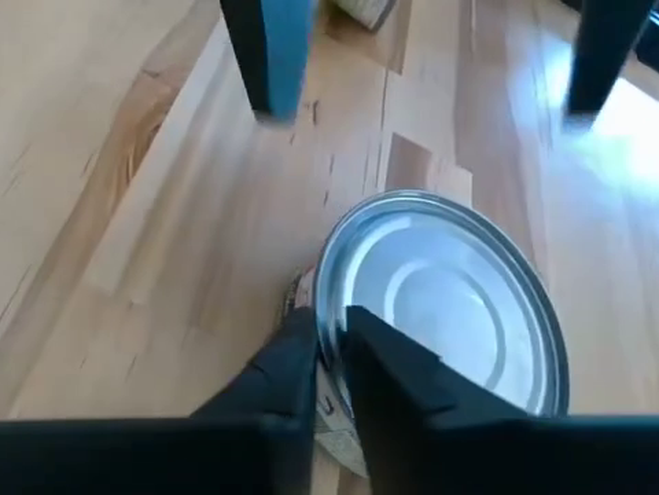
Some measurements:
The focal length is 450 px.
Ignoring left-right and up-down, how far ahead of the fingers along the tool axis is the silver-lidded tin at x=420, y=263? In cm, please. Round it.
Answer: 2 cm.
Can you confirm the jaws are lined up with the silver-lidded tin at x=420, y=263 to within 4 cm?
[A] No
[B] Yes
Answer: [B]
